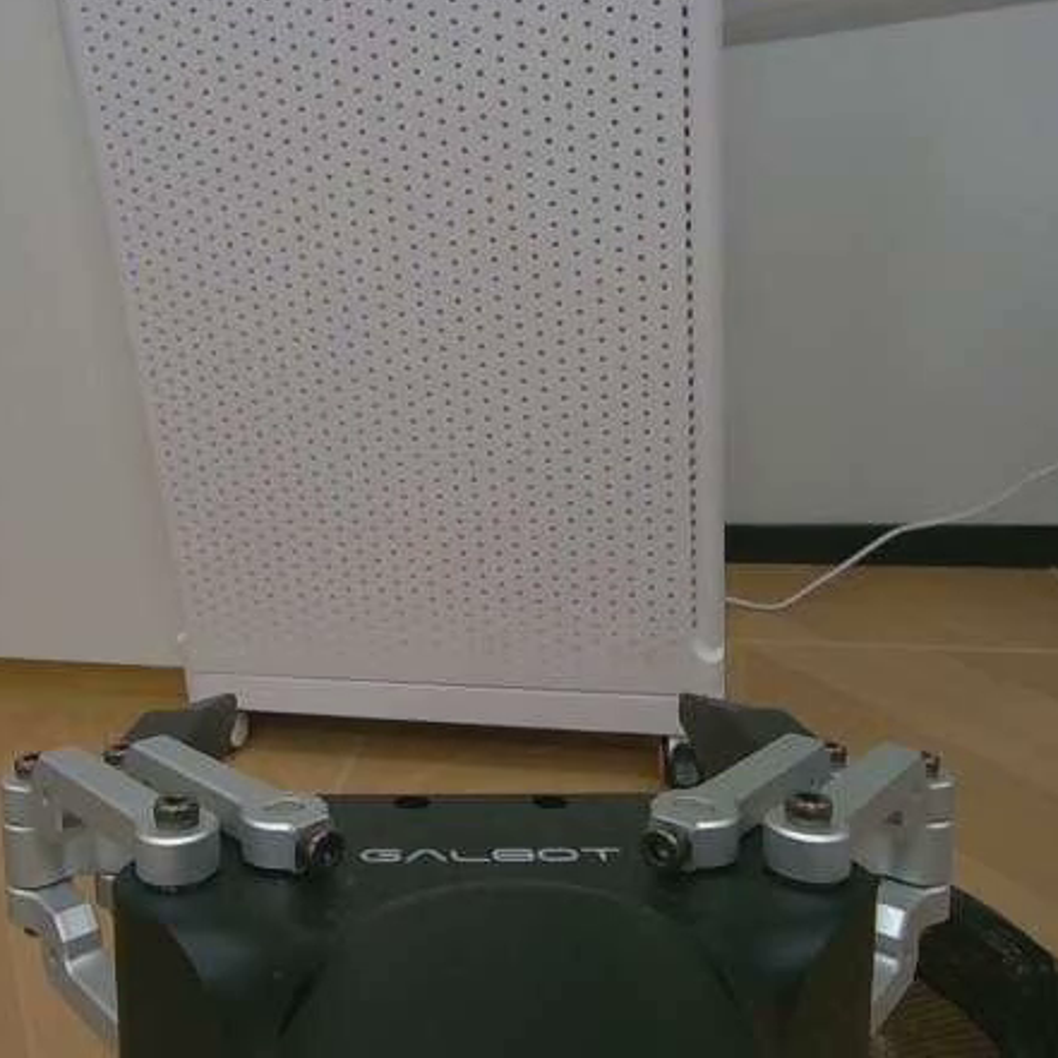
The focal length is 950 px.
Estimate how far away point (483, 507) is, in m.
0.88
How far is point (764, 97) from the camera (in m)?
1.17
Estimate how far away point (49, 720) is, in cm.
117.5
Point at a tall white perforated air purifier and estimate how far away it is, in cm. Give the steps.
Pixel: (385, 289)
Edge pixels: (131, 321), (716, 317)
Size in pixels = sqrt((716 - 131)^2 + (321 - 317)^2) = 585 px
Physical size: about 53.8 cm
Depth = focal length * physical size / size in pixels = 950 * 53.8 / 585 = 87.4 cm
